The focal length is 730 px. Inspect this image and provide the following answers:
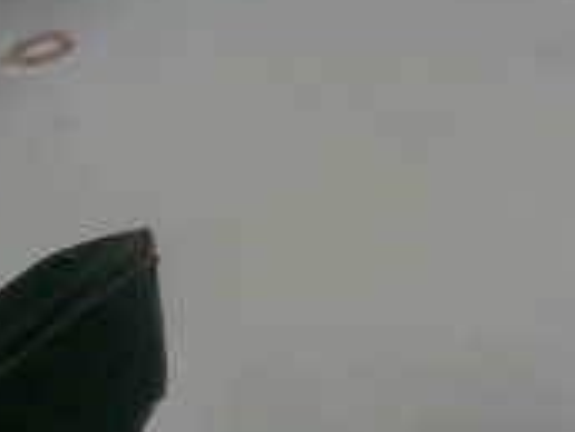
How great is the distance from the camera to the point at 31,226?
0.835ft

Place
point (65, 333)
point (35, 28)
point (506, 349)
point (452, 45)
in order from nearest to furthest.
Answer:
point (65, 333) → point (506, 349) → point (452, 45) → point (35, 28)

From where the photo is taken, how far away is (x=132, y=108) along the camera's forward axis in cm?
30.1

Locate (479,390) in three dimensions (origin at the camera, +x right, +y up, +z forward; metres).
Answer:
(0.046, -0.041, 0.167)

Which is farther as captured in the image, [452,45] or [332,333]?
[452,45]

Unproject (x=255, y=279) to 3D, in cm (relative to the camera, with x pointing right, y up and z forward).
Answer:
(-0.8, -1.8, 21.3)

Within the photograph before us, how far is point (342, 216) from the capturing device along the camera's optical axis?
0.741 feet

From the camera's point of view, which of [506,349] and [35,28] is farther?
[35,28]

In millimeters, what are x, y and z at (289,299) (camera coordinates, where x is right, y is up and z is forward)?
(1, -23, 204)

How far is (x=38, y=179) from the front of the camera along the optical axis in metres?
0.275

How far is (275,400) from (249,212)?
74 mm

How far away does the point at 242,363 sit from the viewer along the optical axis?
190 mm

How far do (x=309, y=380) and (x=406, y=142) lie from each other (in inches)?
3.96

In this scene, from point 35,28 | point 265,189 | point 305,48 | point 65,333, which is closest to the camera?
point 65,333

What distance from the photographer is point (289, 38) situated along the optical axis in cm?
32.5

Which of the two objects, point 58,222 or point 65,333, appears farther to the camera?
point 58,222

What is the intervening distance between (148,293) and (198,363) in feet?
0.352

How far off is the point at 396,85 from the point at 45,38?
17.9 centimetres

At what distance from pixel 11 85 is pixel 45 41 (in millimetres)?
40

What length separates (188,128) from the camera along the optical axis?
0.282 metres

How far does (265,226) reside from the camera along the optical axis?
230 millimetres

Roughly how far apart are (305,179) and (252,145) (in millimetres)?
30

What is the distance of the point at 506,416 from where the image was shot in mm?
160
